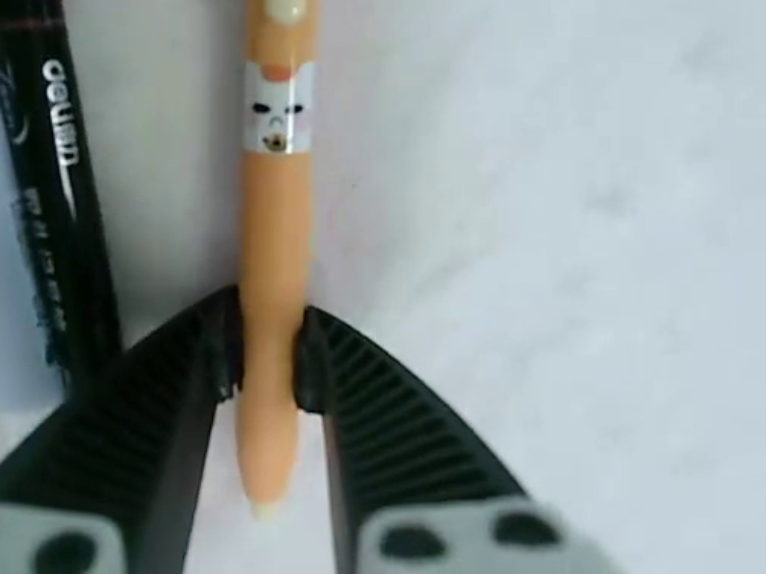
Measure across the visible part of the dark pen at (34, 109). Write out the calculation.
Actual size ~ 1.3 cm
Edges: (2, 117), (78, 100)
Size in pixels = sqrt((78 - 2)**2 + (117 - 100)**2) = 78 px
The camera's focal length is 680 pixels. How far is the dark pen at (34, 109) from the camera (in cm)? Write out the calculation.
Depth = focal length * actual size / size in pixels = 680 * 1.3 / 78 = 11.3 cm
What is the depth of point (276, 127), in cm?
12.4
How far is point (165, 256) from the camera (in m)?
0.141
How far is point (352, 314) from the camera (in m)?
0.147
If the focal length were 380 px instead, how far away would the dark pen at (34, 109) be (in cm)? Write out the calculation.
Depth = focal length * actual size / size in pixels = 380 * 1.3 / 78 = 6.3 cm
